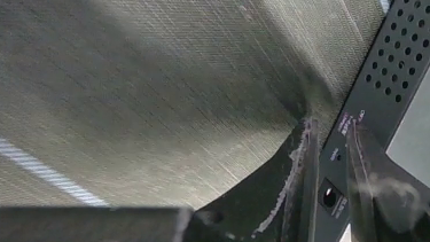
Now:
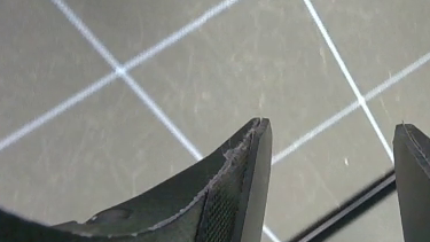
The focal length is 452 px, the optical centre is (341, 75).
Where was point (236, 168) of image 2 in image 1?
on the gripper
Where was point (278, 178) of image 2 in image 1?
out of view
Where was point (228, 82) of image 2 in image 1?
out of view
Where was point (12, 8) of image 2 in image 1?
out of view
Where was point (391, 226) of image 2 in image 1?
out of view
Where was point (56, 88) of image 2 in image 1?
out of view
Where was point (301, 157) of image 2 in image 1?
out of view
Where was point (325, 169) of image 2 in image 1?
out of view
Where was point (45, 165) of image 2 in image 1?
out of view
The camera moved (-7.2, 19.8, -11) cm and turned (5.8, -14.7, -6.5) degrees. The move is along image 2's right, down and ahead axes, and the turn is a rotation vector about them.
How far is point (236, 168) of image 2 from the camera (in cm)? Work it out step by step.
Match in image 1: it moves with the camera, so can't triangulate
Depth: about 10.3 cm
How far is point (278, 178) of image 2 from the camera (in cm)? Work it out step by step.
Match in image 1: out of view, so can't triangulate
Depth: about 31.6 cm
